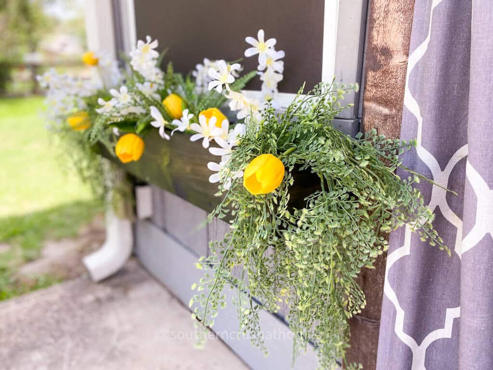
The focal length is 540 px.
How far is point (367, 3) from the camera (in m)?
0.840
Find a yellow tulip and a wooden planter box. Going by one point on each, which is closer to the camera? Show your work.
Yellow tulip: pixel (263, 175), depth ≈ 74.0 cm
Wooden planter box: pixel (193, 170), depth ≈ 96.8 cm
Depths: 74.0 < 96.8
Closer: yellow tulip
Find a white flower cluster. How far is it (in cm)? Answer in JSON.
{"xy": [241, 100], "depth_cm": 83.4}
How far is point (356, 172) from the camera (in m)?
0.765
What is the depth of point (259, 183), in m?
0.749
